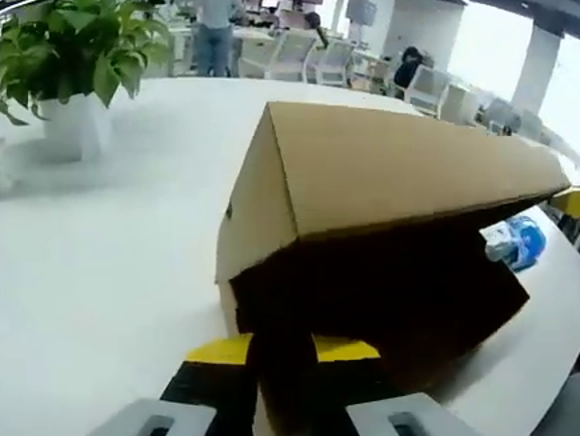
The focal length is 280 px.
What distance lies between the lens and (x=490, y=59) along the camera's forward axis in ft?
11.825

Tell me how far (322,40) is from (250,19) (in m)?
3.125

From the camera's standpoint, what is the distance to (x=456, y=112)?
351.3 cm

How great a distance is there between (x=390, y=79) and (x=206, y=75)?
6.955 ft

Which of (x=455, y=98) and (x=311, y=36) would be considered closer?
(x=311, y=36)

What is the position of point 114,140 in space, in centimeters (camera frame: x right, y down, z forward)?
(-34.8, -15.3, 46.7)

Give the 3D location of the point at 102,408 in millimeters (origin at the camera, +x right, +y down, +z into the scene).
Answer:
(-152, 160, 154)

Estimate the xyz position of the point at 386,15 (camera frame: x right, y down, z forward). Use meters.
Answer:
(2.284, -4.619, 4.983)

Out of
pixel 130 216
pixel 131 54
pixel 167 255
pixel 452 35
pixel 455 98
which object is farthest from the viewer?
pixel 452 35

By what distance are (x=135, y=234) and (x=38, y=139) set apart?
44.9 cm

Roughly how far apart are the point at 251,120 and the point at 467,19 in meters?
6.148

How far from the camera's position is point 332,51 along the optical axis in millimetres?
2581

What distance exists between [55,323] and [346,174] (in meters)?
0.299

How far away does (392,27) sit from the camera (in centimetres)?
531.8

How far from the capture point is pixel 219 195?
39.5 cm

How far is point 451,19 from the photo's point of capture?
4.068 meters

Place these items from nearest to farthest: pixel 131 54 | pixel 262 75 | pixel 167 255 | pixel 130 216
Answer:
pixel 167 255 < pixel 130 216 < pixel 131 54 < pixel 262 75

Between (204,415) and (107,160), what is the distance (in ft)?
1.599

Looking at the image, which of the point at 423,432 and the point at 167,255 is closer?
the point at 423,432

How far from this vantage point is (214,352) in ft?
0.303

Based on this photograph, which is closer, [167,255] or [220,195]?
[167,255]

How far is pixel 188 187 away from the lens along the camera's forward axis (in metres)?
0.395

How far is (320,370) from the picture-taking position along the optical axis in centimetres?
8.2
